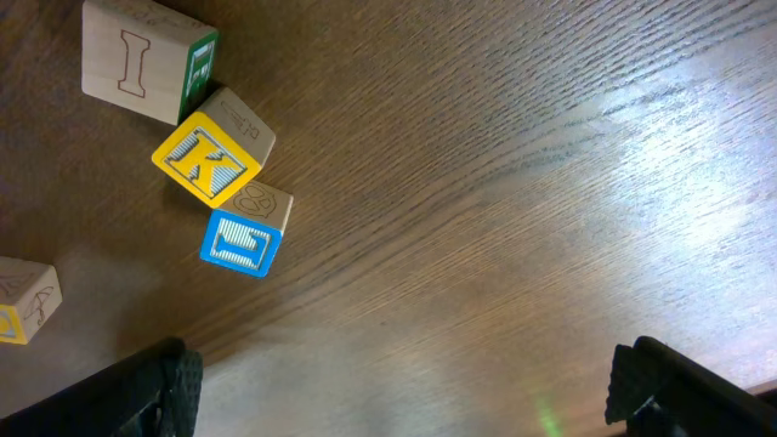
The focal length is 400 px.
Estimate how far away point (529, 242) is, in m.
0.216
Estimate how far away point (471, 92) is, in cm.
16.7
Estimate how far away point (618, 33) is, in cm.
15.6
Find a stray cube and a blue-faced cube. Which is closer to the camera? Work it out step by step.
Stray cube: pixel (149, 46), depth ≈ 12.2 cm
Blue-faced cube: pixel (244, 234), depth ≈ 16.7 cm
Compare the depths: 12.2 < 16.7
Answer: stray cube
